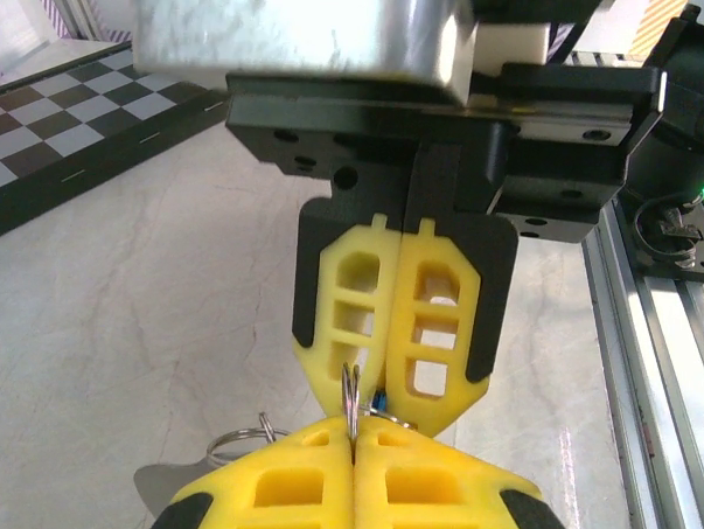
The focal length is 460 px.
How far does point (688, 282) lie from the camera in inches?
13.72

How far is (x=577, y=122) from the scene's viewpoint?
0.102 metres

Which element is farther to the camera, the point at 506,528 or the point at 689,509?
the point at 689,509

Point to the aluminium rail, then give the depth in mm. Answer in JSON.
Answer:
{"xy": [649, 375], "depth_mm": 296}

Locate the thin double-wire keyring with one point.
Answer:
(353, 391)

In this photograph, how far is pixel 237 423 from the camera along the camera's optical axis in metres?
0.277

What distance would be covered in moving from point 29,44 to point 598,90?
2.659 feet

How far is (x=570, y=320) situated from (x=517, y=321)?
3.8cm

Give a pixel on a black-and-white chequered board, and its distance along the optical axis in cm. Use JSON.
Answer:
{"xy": [54, 116], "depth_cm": 44.8}

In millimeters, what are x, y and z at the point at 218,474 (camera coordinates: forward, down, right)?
(69, 32, -20)

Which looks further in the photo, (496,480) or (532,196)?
(532,196)

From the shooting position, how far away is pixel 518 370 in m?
0.300

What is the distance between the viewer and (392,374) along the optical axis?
0.369ft

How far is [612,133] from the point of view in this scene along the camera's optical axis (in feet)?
0.338

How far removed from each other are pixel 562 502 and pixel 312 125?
0.244 meters

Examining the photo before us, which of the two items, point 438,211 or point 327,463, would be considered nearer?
point 327,463

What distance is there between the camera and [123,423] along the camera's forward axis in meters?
0.278

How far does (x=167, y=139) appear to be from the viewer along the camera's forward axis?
1.540 feet

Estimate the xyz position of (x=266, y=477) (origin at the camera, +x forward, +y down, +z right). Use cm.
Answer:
(7.1, 3.3, -1.3)

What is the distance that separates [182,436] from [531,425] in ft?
0.689
